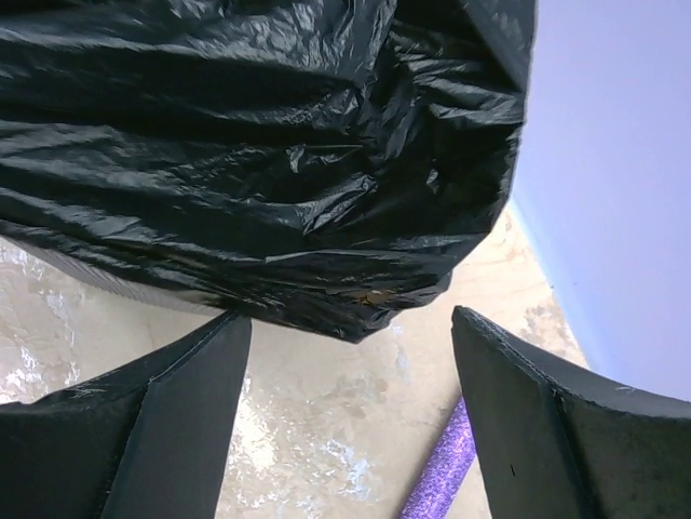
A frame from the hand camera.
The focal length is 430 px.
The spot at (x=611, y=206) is 10.0 cm above the floor.
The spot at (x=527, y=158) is 2.8 cm above the floor.
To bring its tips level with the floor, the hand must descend 27.2 cm.
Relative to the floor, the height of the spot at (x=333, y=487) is 0.0 cm.
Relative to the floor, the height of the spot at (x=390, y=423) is 0.0 cm.
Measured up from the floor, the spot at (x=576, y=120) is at 10.9 cm.
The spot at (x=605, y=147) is 12.5 cm above the floor.
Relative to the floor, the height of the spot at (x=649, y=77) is 19.3 cm.
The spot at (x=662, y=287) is 11.3 cm above the floor.
